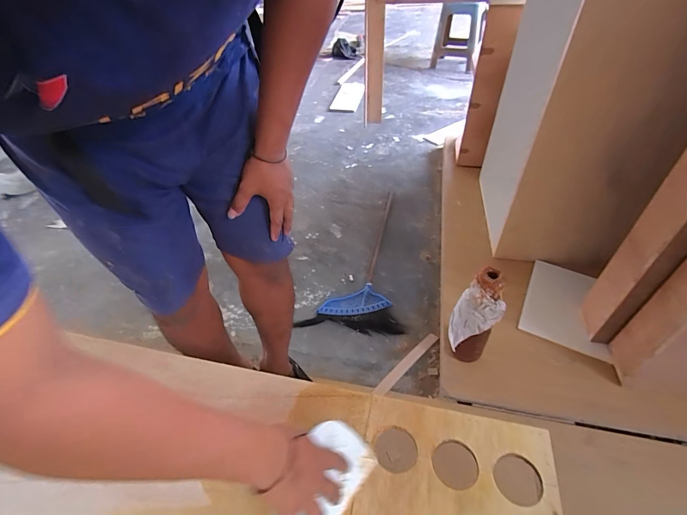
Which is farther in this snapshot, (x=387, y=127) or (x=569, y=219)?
(x=387, y=127)

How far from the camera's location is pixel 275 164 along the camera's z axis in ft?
1.73

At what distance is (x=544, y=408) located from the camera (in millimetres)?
851

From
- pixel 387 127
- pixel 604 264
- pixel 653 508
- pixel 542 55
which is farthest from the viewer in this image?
pixel 387 127

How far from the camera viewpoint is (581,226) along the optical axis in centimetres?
108.9

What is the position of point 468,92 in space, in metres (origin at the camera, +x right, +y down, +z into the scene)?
(0.855, -1.131, 2.415)

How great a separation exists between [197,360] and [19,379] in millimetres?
456

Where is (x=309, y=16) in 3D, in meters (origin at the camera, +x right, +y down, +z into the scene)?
(-0.038, -0.271, 0.396)

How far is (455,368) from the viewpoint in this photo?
996 mm

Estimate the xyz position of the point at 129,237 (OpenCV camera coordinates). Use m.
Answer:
(-0.299, -0.028, 0.491)

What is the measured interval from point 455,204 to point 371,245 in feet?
1.32

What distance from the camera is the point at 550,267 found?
3.715 feet

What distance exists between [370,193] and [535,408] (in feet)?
3.61

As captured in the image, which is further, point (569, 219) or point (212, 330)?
point (569, 219)

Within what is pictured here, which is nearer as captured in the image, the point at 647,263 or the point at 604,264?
the point at 647,263

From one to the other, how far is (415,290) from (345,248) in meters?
0.34

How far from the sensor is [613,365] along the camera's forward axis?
2.963 feet

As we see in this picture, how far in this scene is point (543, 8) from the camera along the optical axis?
155.1 cm

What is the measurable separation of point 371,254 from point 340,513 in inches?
38.78

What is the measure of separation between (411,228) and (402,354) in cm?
61.0

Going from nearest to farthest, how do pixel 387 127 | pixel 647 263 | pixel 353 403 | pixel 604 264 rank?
pixel 353 403 → pixel 647 263 → pixel 604 264 → pixel 387 127

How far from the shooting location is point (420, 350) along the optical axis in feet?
3.41

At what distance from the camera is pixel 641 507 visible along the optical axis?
0.70 m
